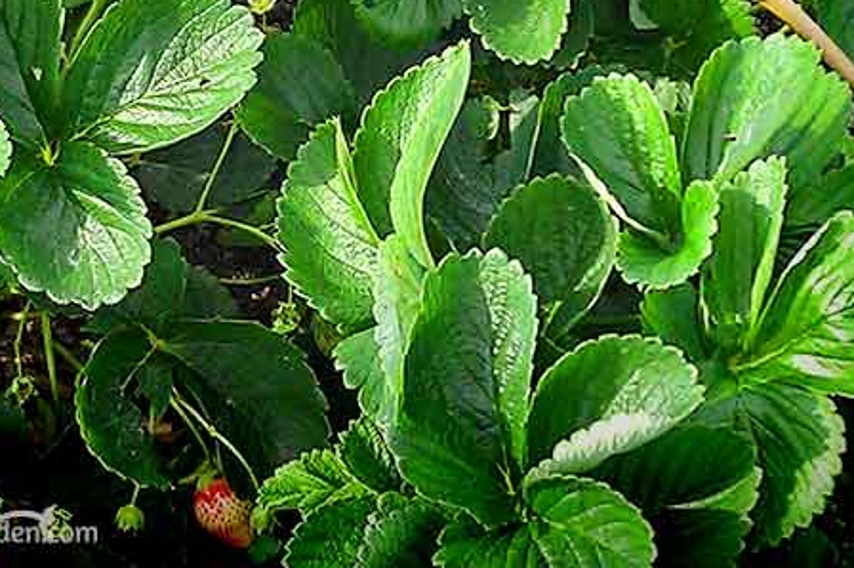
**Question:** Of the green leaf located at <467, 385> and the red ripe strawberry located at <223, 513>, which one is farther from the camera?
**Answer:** the red ripe strawberry

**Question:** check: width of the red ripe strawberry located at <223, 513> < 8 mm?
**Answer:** no

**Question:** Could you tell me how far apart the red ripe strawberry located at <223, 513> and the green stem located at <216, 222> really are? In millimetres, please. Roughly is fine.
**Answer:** 124 mm

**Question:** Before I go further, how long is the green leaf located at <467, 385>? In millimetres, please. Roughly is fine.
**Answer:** 77 mm

